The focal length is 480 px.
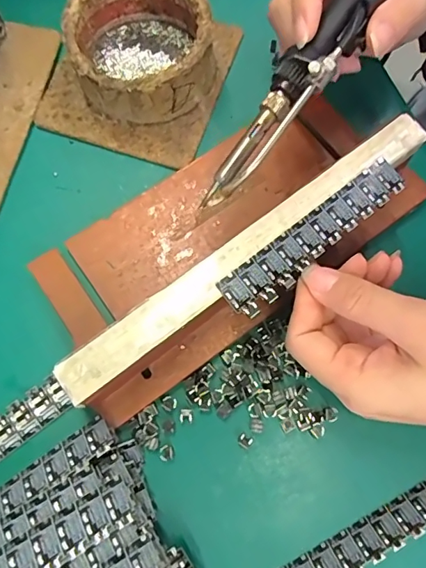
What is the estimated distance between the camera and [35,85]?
11.80 inches

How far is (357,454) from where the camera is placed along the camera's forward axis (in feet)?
0.789

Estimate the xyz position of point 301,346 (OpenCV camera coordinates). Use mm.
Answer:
(41, 29, 217)

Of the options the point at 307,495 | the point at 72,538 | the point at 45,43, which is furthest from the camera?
the point at 45,43

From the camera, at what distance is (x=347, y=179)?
9.44 inches

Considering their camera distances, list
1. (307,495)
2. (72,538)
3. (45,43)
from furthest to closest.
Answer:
(45,43) → (307,495) → (72,538)

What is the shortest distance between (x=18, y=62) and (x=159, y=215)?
5.48 inches

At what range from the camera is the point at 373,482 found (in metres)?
0.237

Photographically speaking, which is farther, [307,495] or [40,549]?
[307,495]

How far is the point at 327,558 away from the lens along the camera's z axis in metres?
0.223

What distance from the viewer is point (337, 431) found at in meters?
0.243

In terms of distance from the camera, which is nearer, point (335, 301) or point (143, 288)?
point (335, 301)

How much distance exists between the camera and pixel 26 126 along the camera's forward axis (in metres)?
0.293

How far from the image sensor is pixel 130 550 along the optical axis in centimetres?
20.0

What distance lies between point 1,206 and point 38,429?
127mm

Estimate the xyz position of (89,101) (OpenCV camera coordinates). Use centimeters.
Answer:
(-7.6, -11.3, 29.6)

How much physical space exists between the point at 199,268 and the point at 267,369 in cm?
6.5

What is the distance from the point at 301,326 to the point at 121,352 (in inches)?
3.29

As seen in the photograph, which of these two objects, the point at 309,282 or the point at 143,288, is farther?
the point at 143,288

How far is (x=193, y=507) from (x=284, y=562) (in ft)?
0.163

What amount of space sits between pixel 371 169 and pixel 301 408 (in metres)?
0.128

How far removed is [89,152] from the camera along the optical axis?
0.953 ft

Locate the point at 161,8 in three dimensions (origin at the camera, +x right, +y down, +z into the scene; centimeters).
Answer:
(-3.2, -17.6, 30.0)
